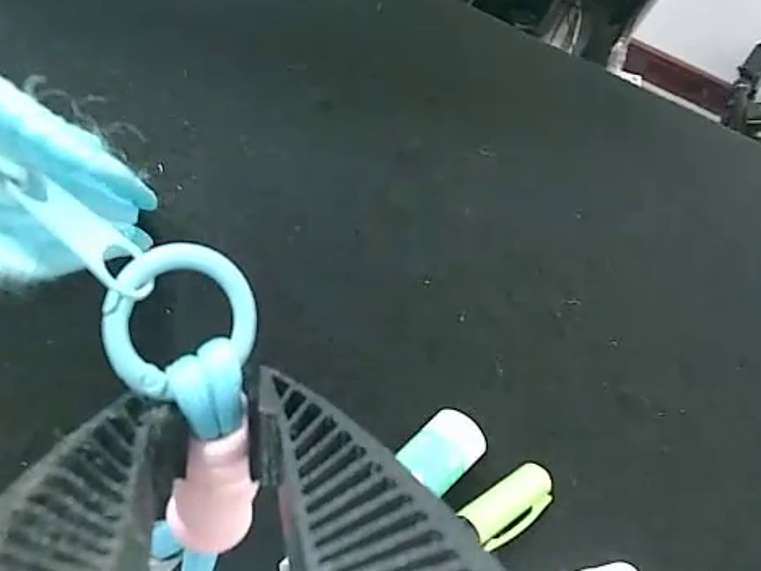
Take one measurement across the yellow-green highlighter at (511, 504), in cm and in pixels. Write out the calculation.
Physical span: about 1.8 cm
Edge pixels: (497, 484), (528, 527)
Span in pixels = sqrt((528 - 497)^2 + (527 - 484)^2) = 53 px
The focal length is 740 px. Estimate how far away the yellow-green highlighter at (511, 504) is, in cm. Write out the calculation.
Depth = focal length * physical span / span in pixels = 740 * 1.8 / 53 = 25.1 cm
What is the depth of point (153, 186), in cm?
28.6
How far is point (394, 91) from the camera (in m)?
0.331
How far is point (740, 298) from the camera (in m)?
0.302
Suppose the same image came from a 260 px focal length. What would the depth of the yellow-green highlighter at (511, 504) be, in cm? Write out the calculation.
Depth = focal length * physical span / span in pixels = 260 * 1.8 / 53 = 8.8 cm
